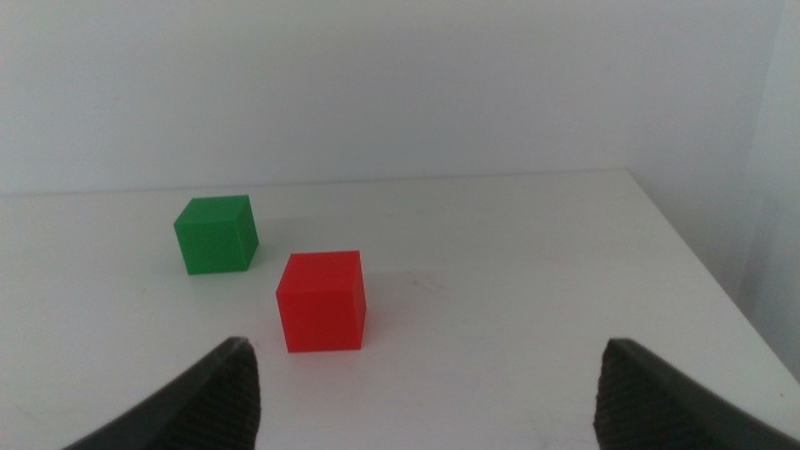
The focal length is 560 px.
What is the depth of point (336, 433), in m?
0.324
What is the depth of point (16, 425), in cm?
34.0
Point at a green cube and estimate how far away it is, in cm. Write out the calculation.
Pixel: (218, 234)
Edges: (178, 237), (257, 231)
Apparent size = sqrt((257 - 178)^2 + (237 - 231)^2) = 79 px
True size ≈ 6.9 cm
Depth = focal length * true size / apparent size = 560 * 6.9 / 79 = 48.9 cm
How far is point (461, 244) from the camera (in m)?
0.510
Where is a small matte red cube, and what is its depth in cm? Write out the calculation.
Pixel: (321, 303)
Edges: (319, 253), (323, 350)
Apparent size = sqrt((323 - 319)^2 + (350 - 253)^2) = 97 px
True size ≈ 6.7 cm
Depth = focal length * true size / apparent size = 560 * 6.7 / 97 = 38.7 cm
